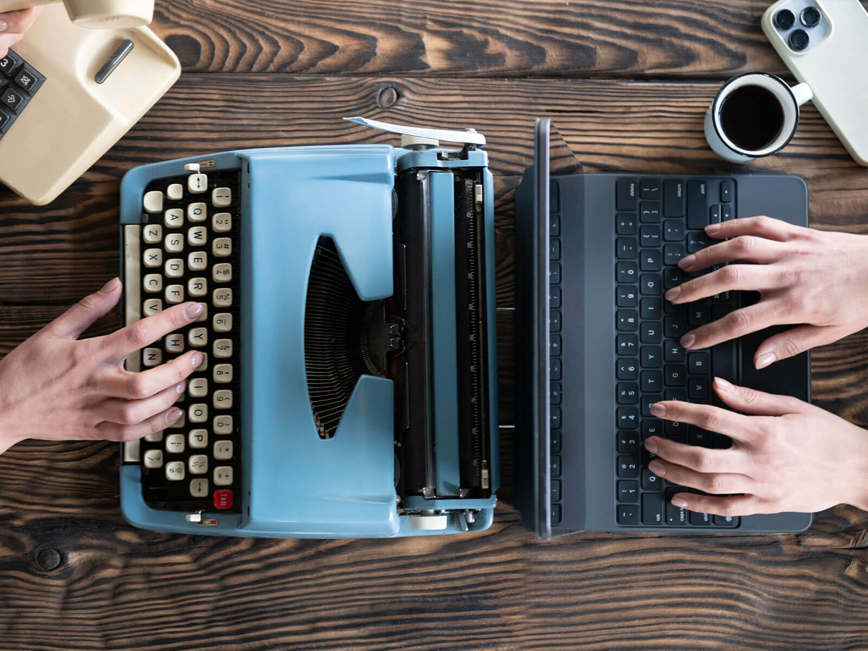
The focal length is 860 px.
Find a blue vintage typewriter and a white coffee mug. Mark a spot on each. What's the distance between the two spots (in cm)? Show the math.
Blue vintage typewriter: pixel (319, 340), depth ≈ 66.1 cm
White coffee mug: pixel (785, 107), depth ≈ 68.6 cm
Difference in the image plane ≈ 41.3 cm
Depth difference = 68.6 − 66.1 = 2.5 cm
Straight-line distance = √(difference in the image plane² + depth difference²) = √(41.3² + 2.5²) = 41.4 cm
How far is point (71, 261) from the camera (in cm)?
74.1
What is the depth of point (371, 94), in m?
0.744
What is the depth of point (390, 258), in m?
0.624
